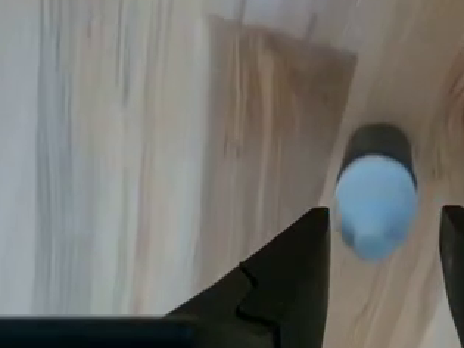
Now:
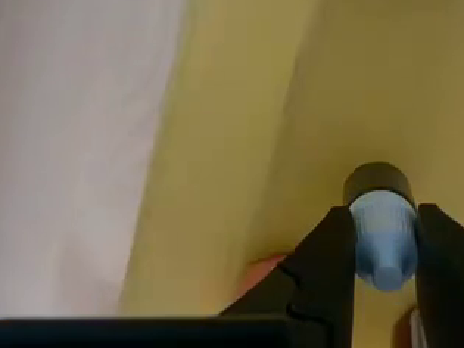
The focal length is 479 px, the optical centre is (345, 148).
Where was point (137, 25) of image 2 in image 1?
out of view
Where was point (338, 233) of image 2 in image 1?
on the gripper
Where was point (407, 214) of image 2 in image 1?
on the gripper
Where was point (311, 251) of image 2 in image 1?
on the gripper
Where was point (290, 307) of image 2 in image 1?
on the gripper
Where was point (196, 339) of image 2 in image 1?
on the gripper
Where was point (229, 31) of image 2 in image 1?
out of view
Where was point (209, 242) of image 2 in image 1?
out of view
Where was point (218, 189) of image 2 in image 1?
out of view
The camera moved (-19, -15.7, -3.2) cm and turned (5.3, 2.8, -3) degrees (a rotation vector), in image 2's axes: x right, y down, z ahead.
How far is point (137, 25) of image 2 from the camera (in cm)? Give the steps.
Match in image 1: out of view, so can't triangulate
Depth ≈ 13.0 cm
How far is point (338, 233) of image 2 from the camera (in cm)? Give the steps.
Match in image 1: it moves with the camera, so can't triangulate
Depth ≈ 8.9 cm
